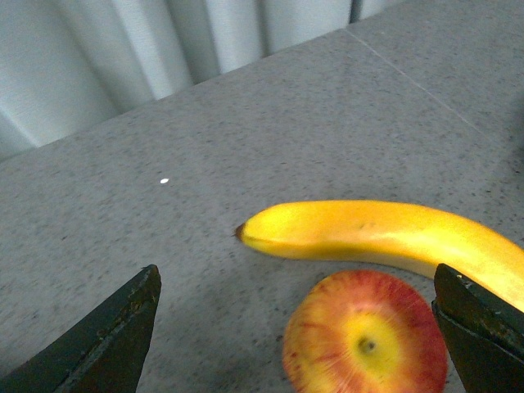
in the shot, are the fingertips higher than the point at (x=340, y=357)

yes

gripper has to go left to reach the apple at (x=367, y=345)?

no

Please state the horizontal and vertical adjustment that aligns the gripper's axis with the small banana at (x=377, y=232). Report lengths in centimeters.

5.8 to the right; 4.0 down

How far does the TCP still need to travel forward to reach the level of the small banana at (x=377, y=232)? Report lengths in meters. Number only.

0.076

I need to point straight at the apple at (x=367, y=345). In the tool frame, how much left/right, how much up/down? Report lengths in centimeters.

3.3 to the right; 4.3 down

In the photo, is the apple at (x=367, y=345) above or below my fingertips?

below

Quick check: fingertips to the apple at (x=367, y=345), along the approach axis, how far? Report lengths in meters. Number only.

0.005

